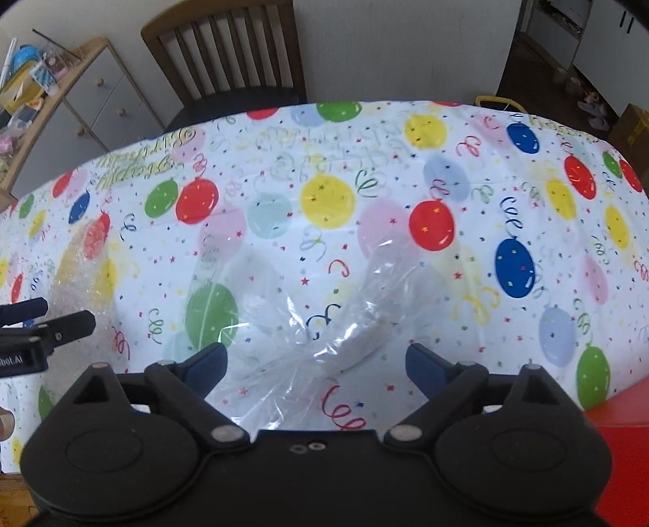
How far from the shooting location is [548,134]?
22.8cm

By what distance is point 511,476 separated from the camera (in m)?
0.04

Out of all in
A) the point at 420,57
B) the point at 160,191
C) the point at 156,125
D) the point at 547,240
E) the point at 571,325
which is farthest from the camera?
the point at 156,125

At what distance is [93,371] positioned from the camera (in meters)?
0.07

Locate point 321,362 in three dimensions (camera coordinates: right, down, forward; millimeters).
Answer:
(2, 55, 188)

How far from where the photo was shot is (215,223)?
0.23 meters

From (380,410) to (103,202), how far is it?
337 mm

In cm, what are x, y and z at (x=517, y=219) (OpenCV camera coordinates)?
(16.1, -4.6, 20.3)

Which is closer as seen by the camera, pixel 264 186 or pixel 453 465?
pixel 453 465

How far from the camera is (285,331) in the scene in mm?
198

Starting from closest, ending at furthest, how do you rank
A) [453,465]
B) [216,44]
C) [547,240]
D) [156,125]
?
1. [453,465]
2. [547,240]
3. [216,44]
4. [156,125]

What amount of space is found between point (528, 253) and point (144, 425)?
0.25 meters

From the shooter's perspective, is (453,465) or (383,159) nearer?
(453,465)

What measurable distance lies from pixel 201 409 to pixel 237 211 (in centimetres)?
19.5

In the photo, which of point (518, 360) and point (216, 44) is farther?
point (216, 44)

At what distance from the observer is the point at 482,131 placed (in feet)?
0.77

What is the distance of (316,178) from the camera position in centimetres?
23.6

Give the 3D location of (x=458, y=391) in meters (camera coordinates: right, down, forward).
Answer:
(0.038, 0.031, 0.072)

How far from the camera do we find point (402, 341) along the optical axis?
186 millimetres

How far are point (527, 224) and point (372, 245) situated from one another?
13.3cm

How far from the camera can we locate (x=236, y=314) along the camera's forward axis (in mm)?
206

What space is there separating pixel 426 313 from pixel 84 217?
35.9 centimetres

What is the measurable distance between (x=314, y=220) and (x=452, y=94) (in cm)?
107.0
